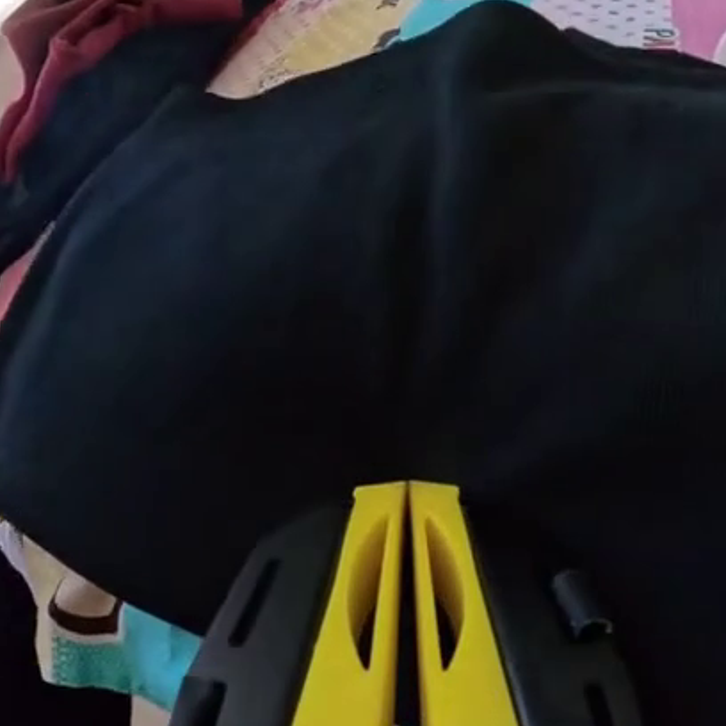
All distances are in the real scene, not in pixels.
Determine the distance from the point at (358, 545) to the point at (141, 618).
5.2 in
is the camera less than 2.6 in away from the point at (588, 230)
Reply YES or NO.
NO
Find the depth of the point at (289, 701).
2.4 in
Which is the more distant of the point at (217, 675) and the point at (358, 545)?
The point at (358, 545)
